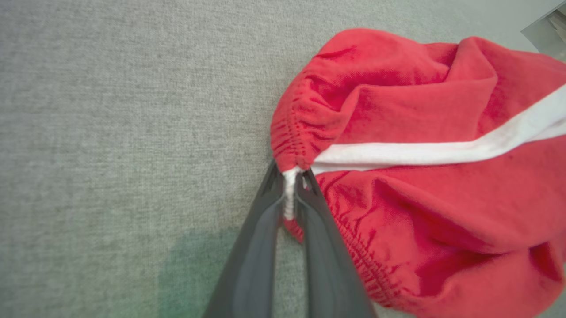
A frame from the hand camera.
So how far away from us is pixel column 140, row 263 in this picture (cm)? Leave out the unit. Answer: 7.5
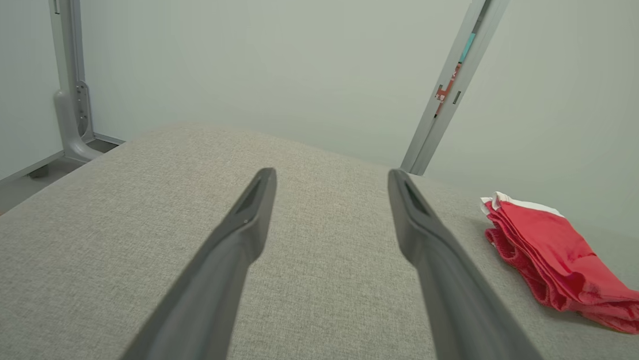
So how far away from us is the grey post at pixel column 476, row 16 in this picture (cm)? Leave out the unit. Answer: 62.5
